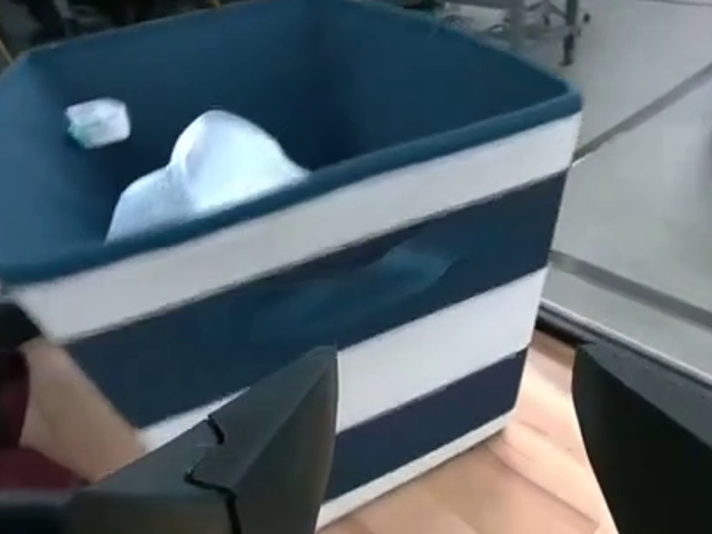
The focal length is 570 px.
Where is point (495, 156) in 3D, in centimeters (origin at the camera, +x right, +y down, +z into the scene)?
(6.6, -5.2, 26.2)

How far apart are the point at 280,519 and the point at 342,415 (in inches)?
9.93

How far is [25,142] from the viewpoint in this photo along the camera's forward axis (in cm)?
41.0

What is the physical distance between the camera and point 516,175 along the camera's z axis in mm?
276

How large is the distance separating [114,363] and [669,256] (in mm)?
2052

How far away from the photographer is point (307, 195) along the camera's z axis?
0.233 meters

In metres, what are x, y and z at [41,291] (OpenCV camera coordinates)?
(-0.112, 0.009, 0.214)

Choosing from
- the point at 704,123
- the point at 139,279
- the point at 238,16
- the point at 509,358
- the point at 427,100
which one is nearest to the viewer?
the point at 139,279

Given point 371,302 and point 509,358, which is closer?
point 371,302

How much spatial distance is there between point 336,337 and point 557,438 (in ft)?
0.735

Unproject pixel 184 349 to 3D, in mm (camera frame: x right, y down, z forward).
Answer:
(-73, 35, 251)

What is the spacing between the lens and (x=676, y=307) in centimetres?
169.3

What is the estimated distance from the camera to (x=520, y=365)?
0.378m

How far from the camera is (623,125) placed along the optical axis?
2824 mm

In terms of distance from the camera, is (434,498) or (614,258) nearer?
(434,498)

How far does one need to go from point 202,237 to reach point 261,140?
252 millimetres

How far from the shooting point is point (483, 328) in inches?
13.15

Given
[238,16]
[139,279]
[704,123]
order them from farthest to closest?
[704,123], [238,16], [139,279]

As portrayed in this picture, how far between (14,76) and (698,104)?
3.283 metres

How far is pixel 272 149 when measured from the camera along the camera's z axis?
46.3cm

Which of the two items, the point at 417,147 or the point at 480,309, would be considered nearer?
the point at 417,147

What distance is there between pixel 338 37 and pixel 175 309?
37.7 cm

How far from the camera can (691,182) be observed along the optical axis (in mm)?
2278
